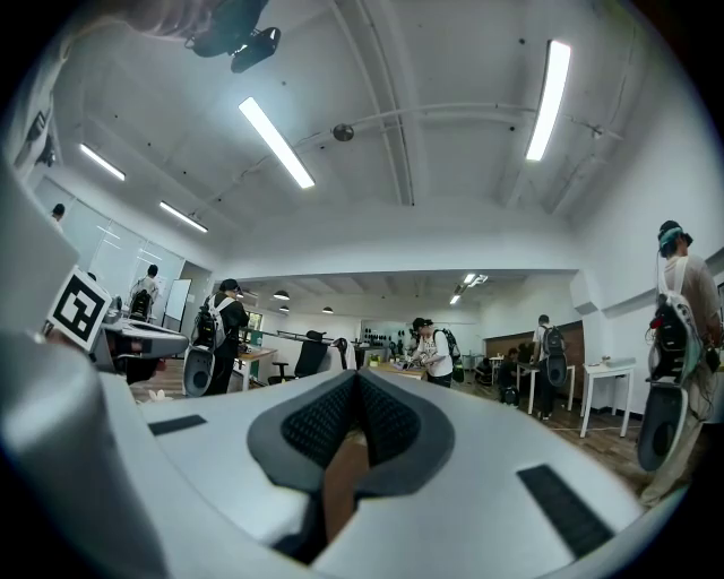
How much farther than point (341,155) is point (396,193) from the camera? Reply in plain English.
Close to 0.60 meters.
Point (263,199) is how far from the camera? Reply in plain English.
I'd say 3.22 meters.
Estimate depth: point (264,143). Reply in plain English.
2.00 meters.
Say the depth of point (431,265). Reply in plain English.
Close to 2.33 meters.
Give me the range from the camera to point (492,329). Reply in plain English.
Somewhere near 4.48 meters.
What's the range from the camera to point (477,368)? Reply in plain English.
Looks like 4.31 meters.
